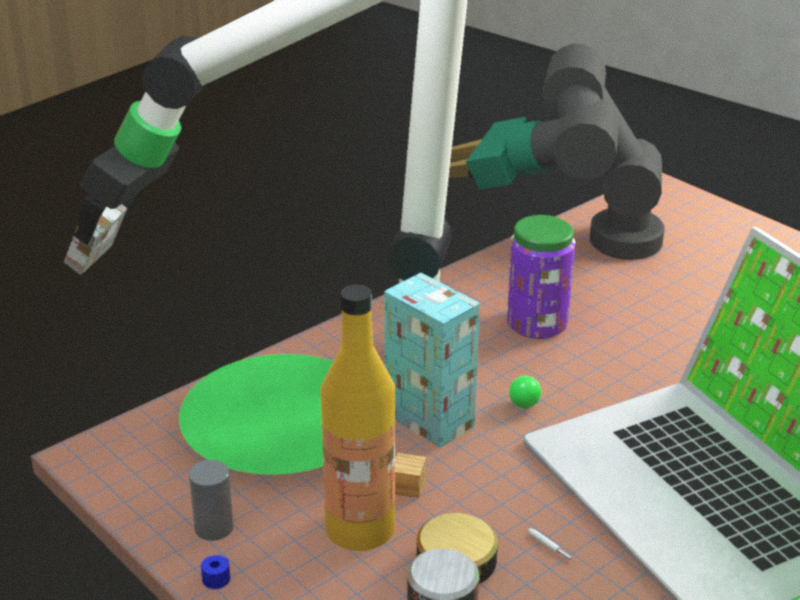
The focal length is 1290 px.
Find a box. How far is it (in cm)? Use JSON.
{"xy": [98, 241], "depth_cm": 167.9}
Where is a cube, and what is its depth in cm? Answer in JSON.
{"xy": [409, 475], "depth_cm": 143.8}
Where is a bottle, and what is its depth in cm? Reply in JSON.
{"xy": [358, 434], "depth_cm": 129.6}
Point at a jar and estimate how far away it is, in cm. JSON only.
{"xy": [540, 276], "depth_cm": 166.8}
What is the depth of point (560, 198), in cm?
392.5
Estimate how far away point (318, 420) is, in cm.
156.6
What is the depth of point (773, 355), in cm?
150.5
